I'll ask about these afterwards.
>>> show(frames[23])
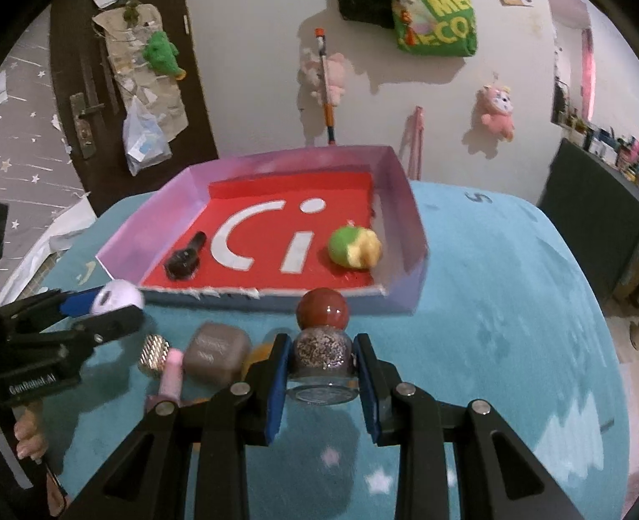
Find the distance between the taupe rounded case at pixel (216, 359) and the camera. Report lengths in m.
0.162
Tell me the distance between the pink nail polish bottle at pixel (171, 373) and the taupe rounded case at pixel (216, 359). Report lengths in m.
0.043
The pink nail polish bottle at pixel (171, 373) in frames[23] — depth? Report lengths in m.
0.157
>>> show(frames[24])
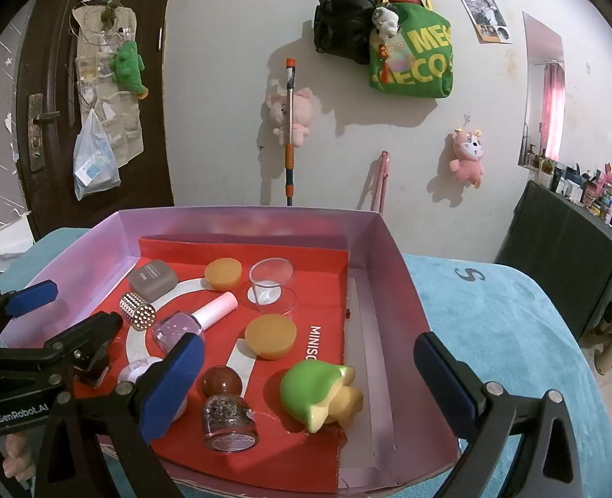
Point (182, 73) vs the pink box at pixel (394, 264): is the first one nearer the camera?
Nope
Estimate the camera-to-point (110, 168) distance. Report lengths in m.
0.667
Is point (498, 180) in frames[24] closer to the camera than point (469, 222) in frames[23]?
Nope
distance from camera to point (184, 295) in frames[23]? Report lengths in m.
0.191
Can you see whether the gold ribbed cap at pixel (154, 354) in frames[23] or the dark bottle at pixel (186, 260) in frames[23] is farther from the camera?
dark bottle
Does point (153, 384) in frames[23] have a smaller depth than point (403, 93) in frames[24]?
Yep
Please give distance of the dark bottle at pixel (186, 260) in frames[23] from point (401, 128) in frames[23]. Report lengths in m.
1.096
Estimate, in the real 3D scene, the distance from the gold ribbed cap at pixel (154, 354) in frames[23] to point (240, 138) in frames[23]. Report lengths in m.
1.316
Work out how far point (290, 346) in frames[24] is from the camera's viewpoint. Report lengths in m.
0.165
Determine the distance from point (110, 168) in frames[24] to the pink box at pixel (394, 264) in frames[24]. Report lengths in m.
0.946
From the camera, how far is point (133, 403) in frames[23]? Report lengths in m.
0.149
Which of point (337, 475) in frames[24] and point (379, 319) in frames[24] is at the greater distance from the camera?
point (379, 319) in frames[24]
